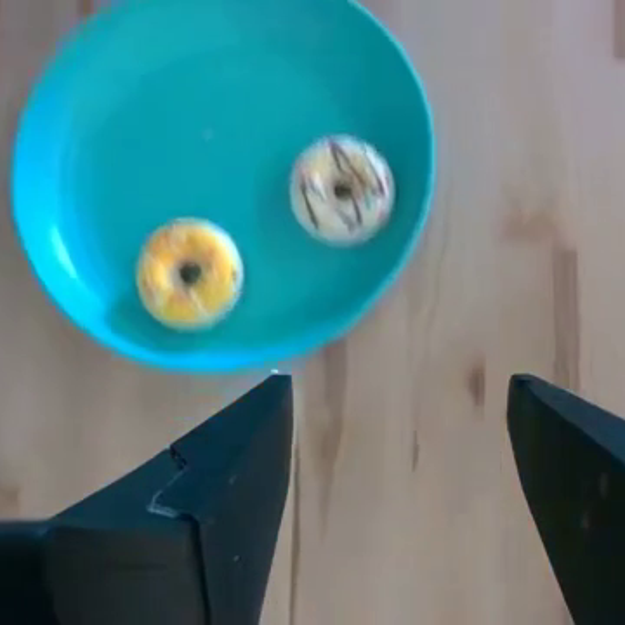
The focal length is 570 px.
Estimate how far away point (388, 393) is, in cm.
26.6
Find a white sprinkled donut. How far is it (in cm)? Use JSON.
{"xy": [344, 190], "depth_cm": 26.3}
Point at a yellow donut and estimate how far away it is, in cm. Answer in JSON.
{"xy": [190, 263], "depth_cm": 26.4}
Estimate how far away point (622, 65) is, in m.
0.28
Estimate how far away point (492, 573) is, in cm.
25.2
